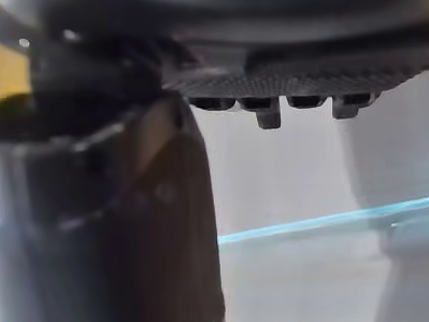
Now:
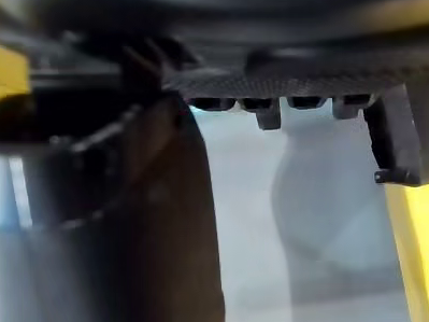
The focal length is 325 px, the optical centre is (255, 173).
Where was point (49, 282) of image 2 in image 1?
moved
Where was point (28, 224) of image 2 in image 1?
moved
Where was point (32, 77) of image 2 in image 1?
on the gripper
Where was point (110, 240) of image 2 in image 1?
on the gripper
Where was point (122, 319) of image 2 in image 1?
on the gripper
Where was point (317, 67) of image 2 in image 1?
on the gripper
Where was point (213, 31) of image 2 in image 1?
on the gripper
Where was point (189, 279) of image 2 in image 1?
on the gripper
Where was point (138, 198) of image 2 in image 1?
on the gripper
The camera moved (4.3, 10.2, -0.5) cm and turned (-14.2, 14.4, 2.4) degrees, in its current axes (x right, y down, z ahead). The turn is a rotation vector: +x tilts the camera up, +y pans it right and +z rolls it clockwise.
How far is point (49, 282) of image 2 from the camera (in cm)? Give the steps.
Same point in image 1: it moved, so can't triangulate
Depth ≈ 4.1 cm
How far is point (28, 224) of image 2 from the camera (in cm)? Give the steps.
Same point in image 1: it moved, so can't triangulate
Depth ≈ 3.9 cm
